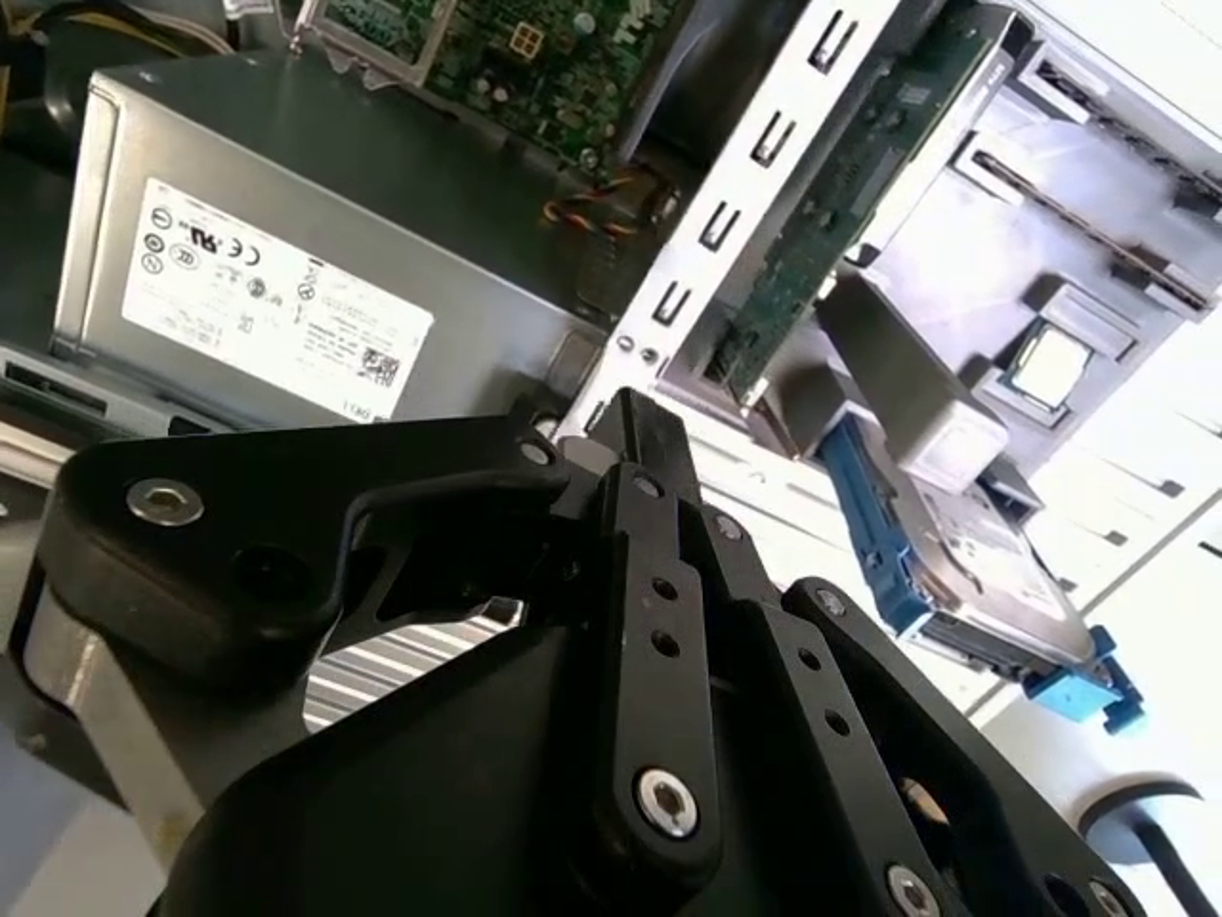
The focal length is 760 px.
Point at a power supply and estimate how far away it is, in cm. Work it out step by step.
Pixel: (287, 268)
Edges: (69, 239), (560, 239)
Size in pixels = 560 - 69 = 491 px
Physical size: about 13.8 cm
Depth = focal length * physical size / size in pixels = 760 * 13.8 / 491 = 21.4 cm
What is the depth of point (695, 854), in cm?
5.9
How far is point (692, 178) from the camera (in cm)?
19.2
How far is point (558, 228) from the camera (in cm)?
26.5
